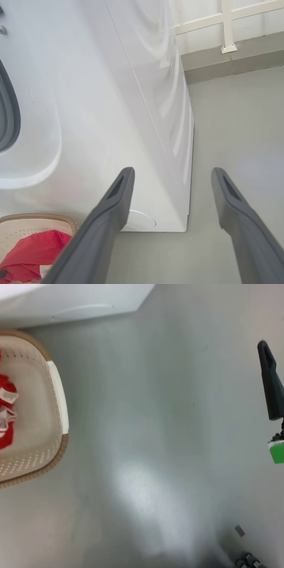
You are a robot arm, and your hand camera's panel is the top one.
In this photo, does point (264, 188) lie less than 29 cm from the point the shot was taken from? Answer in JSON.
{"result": false}
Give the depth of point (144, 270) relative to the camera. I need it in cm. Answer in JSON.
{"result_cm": 40.0}
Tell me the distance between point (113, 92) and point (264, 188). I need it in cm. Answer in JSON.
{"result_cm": 41.2}
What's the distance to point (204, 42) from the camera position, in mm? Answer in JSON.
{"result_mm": 899}
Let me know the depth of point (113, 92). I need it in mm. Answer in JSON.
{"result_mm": 197}
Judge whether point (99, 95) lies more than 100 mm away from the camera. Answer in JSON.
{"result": true}
